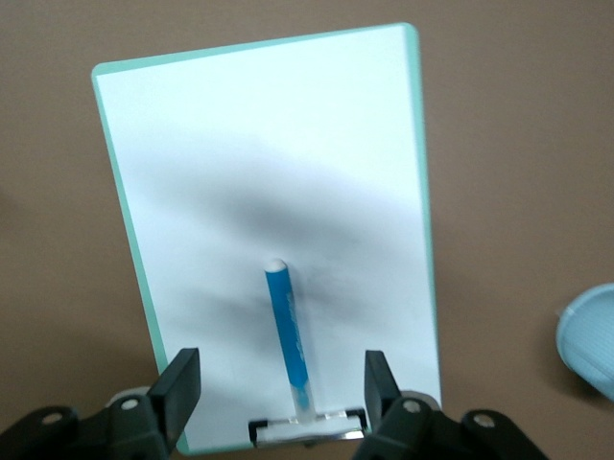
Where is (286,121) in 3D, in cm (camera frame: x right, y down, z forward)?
(-1.6, -7.7, 25.8)

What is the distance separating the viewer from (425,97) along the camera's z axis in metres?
0.257

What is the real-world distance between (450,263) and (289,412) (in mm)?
176

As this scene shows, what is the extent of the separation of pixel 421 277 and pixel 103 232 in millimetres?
240

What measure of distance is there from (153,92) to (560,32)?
0.281m

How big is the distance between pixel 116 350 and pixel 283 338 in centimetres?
13.5

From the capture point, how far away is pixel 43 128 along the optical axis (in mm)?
259

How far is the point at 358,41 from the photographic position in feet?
0.816

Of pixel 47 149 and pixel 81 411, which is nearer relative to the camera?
pixel 47 149

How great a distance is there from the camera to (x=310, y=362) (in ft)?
0.960

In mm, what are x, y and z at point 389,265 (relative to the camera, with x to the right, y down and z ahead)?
(60, 26, 278)

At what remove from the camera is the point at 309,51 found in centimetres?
24.9

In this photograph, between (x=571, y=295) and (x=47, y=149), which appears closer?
(x=47, y=149)

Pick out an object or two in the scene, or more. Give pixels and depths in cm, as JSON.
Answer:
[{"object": "marker", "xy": [288, 331], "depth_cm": 27.4}]

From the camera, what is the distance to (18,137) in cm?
26.0

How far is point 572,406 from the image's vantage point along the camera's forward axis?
0.995 feet

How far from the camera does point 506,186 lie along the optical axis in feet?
0.883

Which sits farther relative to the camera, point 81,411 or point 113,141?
point 81,411
